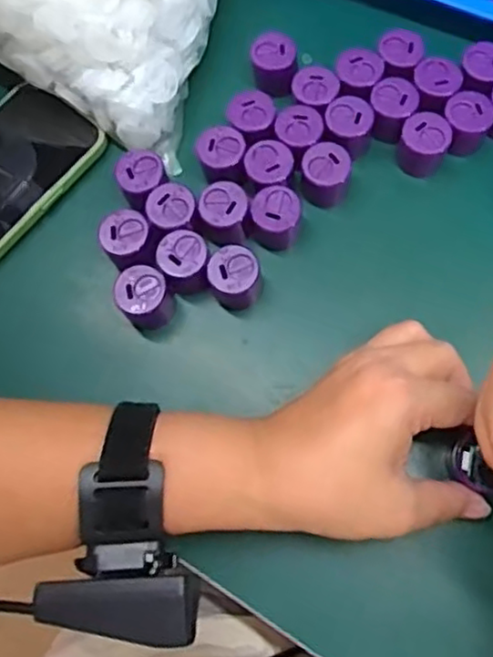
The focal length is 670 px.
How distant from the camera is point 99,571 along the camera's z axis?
0.317 metres

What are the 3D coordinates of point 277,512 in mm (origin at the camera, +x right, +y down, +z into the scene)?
(15, 80, 309)

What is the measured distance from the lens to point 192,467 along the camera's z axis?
0.308 m

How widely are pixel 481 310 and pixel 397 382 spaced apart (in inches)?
5.39

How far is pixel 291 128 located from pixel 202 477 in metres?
0.204

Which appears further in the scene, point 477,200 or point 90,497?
point 477,200

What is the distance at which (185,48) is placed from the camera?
0.396 m

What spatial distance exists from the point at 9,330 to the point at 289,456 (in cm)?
20.7

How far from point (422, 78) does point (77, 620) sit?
33.7 cm

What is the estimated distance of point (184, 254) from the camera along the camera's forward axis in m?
0.368

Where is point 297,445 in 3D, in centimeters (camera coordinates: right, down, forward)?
(2.3, 5.1, 30.7)

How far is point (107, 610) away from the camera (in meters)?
0.314

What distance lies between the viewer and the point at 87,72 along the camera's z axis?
379 mm

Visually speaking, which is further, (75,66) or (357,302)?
(357,302)

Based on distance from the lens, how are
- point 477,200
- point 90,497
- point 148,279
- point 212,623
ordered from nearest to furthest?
point 90,497 → point 148,279 → point 477,200 → point 212,623

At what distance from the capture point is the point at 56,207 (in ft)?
1.347

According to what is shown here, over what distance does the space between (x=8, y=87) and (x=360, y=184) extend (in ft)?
0.766

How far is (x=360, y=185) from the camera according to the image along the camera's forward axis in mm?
409

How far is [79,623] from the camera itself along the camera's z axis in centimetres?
31.5

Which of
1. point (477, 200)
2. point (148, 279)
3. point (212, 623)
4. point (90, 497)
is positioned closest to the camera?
point (90, 497)

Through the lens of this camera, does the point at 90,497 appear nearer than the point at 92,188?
Yes

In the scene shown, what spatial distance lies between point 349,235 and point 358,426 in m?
0.152

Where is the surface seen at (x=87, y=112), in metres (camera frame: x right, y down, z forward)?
(-0.099, -0.136, 0.410)
